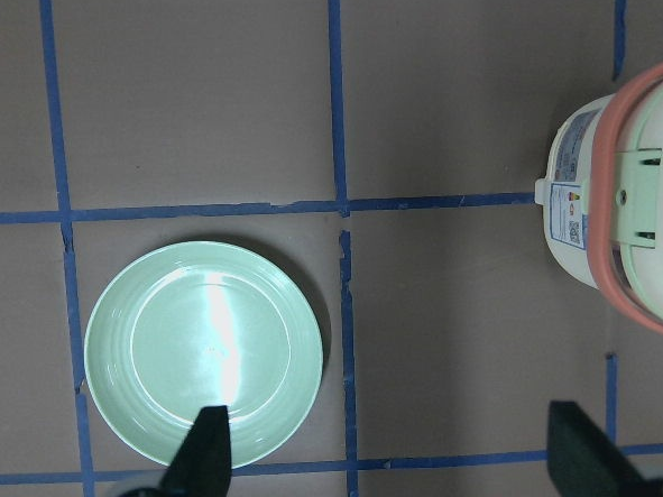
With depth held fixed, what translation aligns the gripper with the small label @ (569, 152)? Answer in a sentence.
The end effector points straight at the small label @ (569, 152) after shifting 6 inches right and 4 inches up.
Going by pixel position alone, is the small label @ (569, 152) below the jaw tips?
No.
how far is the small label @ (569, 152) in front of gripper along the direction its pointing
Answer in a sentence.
The fingertips would draw even with the small label @ (569, 152) after a forward move of 9 inches.
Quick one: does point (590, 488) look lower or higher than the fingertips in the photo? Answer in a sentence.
In the photo, point (590, 488) appears lower than the fingertips.
